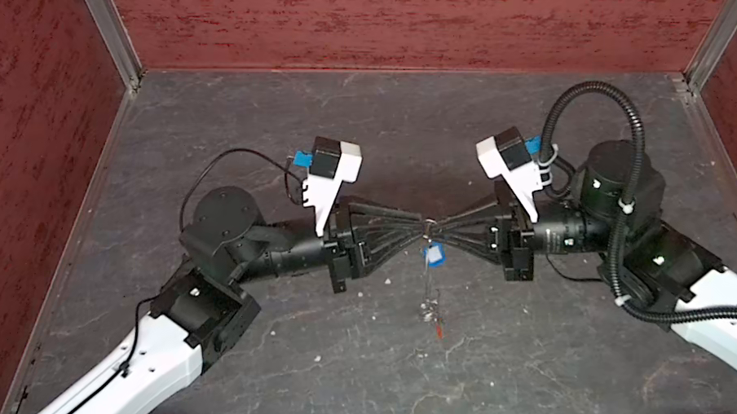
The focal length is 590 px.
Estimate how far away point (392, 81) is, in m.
1.231
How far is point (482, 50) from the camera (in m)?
1.232
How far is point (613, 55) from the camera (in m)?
1.236
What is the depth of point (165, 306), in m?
0.555
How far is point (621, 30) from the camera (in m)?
1.190
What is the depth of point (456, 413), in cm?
82.1
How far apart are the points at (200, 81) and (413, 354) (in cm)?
70.3
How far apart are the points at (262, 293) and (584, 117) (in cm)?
70.4
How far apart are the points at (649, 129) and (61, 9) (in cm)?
110.3
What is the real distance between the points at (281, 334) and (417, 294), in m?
0.217
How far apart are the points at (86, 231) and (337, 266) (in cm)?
67.4
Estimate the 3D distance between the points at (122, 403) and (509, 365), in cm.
56.5
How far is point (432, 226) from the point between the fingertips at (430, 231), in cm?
0.8
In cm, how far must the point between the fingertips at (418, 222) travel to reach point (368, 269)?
7.1
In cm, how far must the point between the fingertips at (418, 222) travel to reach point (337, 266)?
10.2
